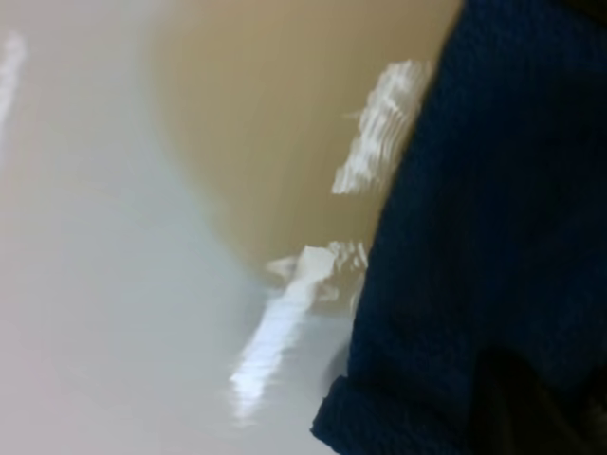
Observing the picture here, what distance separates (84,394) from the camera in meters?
0.159

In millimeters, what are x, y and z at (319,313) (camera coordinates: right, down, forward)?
(5, 20, 142)

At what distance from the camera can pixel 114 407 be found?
158mm

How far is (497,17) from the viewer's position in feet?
0.372

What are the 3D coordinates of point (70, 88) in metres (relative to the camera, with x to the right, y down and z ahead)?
(-0.052, -0.033, 0.133)

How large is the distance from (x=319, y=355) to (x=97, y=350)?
0.195ft

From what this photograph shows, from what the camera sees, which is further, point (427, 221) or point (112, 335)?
point (112, 335)

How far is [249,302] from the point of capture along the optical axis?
0.469 feet

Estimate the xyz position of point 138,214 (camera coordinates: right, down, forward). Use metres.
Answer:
(-0.038, -0.004, 0.139)

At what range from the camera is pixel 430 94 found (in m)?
0.119

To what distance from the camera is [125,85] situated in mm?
131

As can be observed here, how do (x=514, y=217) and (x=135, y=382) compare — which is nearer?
(x=514, y=217)

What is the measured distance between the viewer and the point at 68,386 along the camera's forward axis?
0.523 ft

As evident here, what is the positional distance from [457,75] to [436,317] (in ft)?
0.171

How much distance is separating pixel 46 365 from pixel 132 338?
28 millimetres

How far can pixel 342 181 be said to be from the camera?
130 millimetres

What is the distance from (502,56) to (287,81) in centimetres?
4.4

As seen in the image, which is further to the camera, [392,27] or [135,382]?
[135,382]

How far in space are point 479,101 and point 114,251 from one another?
0.092 m

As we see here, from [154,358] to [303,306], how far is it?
43 millimetres

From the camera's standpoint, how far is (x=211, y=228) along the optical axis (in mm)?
138
